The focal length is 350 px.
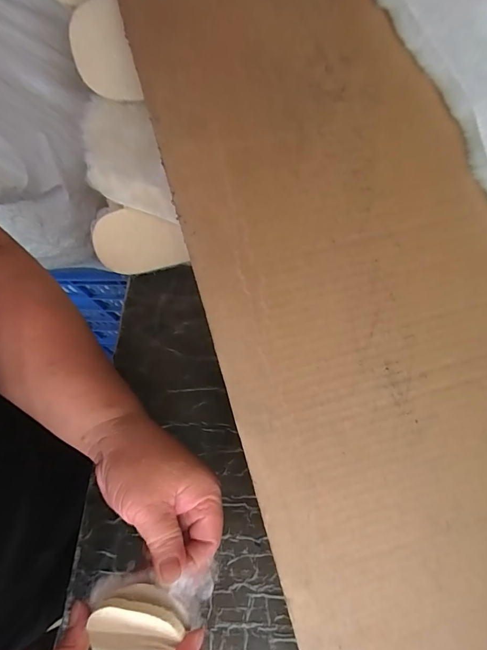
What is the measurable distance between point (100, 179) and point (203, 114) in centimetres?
16.7

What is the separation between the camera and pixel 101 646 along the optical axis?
0.747ft

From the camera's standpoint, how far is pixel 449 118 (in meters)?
0.280

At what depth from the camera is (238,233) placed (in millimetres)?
269

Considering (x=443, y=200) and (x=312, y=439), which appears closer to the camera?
(x=312, y=439)

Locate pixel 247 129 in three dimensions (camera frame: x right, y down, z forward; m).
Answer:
(0.008, -0.138, 0.284)

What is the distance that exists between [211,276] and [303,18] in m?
0.206

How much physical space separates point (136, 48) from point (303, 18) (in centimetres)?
12.3

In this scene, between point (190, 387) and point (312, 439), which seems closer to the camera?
point (312, 439)

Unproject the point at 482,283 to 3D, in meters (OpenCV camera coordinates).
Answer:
(0.190, -0.029, 0.256)

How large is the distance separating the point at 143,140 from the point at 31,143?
0.245m

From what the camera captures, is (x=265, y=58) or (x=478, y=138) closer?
(x=478, y=138)

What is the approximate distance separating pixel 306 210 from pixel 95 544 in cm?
34.8

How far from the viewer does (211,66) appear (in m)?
0.291

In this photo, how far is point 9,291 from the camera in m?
0.301

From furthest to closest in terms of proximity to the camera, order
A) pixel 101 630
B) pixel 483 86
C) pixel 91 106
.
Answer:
pixel 91 106 → pixel 483 86 → pixel 101 630

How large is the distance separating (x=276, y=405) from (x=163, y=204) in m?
0.249

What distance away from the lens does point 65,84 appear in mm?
579

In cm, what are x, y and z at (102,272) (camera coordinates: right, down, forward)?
(-25.3, -8.3, 73.2)

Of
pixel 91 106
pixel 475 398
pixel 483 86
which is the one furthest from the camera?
pixel 91 106

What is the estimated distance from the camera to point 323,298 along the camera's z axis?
0.853 ft

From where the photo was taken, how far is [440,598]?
0.700 ft

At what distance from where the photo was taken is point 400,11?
0.944ft
